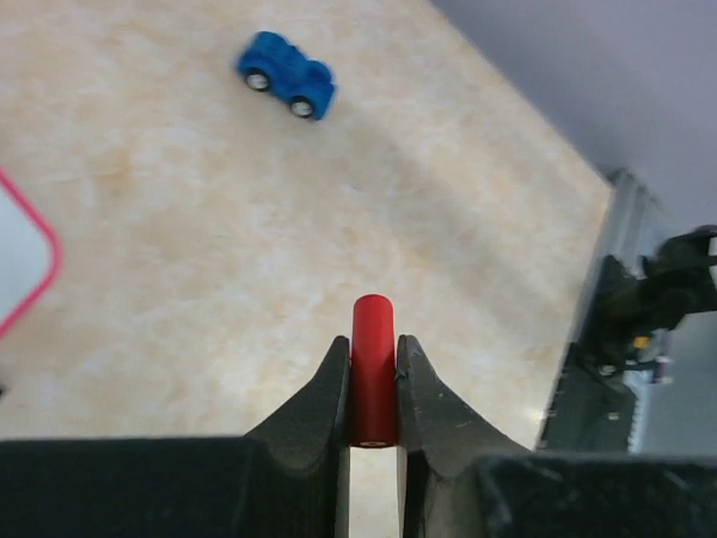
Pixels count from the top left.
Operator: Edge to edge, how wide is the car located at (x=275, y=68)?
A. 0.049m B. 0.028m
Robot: A
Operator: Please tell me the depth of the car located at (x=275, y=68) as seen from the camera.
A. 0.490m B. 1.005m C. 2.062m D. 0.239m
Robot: A
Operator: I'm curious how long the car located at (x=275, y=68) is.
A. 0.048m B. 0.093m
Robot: B
